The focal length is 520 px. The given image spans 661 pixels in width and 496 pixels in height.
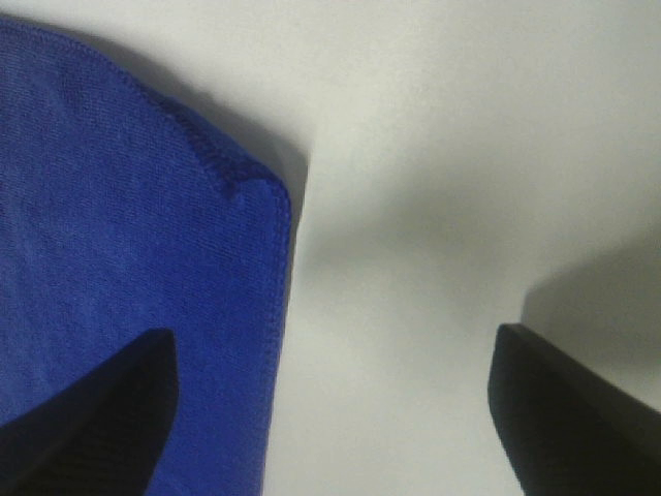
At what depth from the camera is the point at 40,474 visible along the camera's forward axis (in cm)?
6.7

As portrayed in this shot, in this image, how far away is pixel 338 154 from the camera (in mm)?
143

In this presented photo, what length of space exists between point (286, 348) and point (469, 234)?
0.075m

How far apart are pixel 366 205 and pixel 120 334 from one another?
120 millimetres

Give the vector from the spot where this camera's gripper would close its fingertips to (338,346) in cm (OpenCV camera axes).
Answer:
(0.2, 0.6, 4.3)

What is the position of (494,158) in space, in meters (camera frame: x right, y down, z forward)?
(0.040, -0.017, 0.126)

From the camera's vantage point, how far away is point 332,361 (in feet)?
0.546

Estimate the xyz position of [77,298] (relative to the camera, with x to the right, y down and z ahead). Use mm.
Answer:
(-101, 27, 209)

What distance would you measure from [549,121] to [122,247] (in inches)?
5.77

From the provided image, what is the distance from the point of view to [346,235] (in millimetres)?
150

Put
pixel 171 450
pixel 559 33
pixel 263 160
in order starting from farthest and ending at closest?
pixel 171 450 → pixel 263 160 → pixel 559 33

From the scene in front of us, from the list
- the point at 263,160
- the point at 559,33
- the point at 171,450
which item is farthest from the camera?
the point at 171,450

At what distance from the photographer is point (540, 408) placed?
0.097 meters

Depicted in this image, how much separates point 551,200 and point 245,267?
0.092 metres

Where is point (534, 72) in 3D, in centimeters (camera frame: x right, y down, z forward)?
(4.6, -3.5, 11.7)

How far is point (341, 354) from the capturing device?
164 mm

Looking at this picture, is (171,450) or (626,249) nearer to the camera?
(626,249)

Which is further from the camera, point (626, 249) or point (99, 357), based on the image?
point (99, 357)

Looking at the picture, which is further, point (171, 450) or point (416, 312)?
point (171, 450)

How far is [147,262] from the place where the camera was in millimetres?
185

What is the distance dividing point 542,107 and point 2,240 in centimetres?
21.3

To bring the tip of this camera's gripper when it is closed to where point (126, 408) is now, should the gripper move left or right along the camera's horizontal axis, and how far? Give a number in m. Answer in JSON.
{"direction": "left", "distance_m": 0.037}

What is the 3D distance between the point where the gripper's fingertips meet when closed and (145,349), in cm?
4.2

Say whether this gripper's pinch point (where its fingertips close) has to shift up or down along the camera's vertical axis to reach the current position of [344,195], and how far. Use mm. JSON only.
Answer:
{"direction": "up", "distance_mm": 41}

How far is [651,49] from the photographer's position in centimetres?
10.6

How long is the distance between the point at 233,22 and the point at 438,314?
99 millimetres

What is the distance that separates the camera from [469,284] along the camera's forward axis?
0.139 meters
